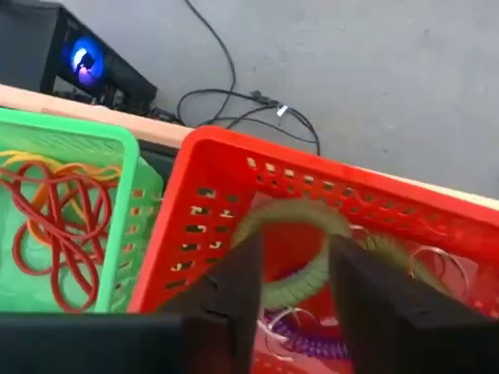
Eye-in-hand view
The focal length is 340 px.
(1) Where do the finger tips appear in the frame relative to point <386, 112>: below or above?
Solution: In the frame, the finger tips are below point <386, 112>.
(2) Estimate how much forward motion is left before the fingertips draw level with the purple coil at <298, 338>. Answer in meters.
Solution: About 0.018 m along the axis.
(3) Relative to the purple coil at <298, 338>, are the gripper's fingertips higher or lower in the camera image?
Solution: The gripper's fingertips are higher in the camera image.
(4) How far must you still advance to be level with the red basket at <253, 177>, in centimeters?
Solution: Approx. 3.1 cm.
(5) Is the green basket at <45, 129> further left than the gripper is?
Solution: Yes
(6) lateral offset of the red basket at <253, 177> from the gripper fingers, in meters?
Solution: About 0.017 m to the left, I think.
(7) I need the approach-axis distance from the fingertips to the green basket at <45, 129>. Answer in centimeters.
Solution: I'd say 1.9 cm.
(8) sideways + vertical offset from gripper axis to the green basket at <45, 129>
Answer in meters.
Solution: Shift 0.088 m to the left and 0.035 m up.
